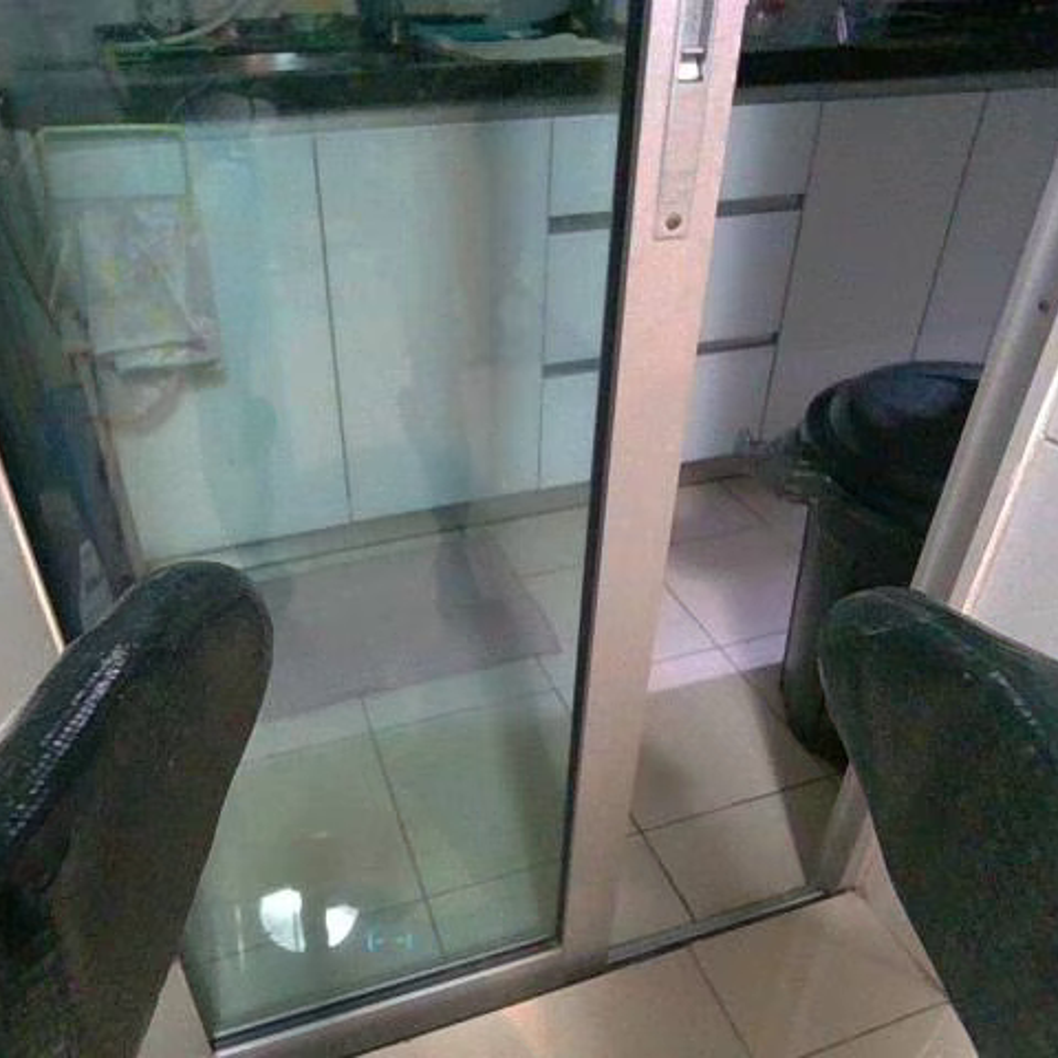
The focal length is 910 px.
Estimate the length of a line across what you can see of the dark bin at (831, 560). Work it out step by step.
Real size ≈ 46.9 cm
Endpoints: (784, 697), (899, 364)
Size in the image = √((899 - 784)² + (697 - 364)²) = 352 px
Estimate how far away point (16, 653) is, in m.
0.42
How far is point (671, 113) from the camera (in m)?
0.49
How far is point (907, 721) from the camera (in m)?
0.09
